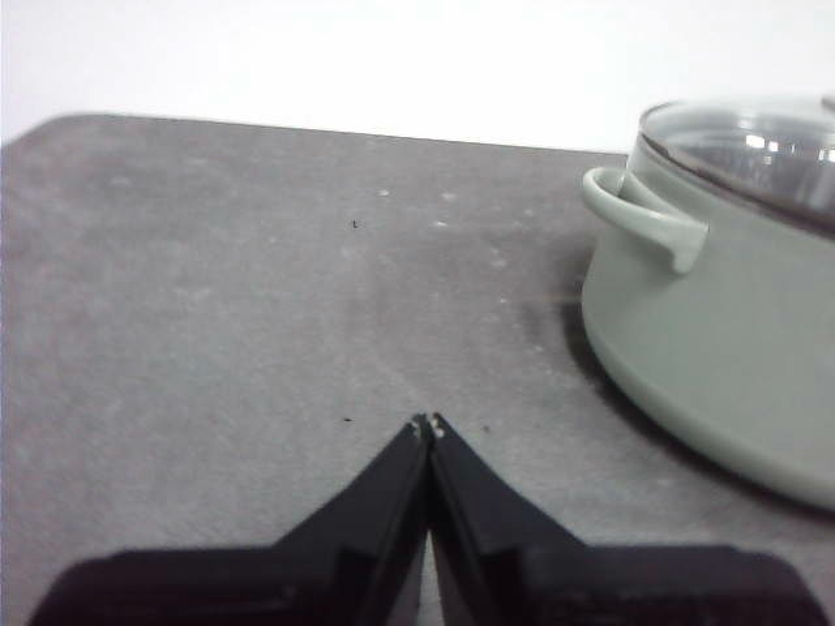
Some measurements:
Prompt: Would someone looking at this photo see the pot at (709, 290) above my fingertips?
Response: yep

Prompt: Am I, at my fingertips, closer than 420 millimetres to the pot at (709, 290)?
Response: yep

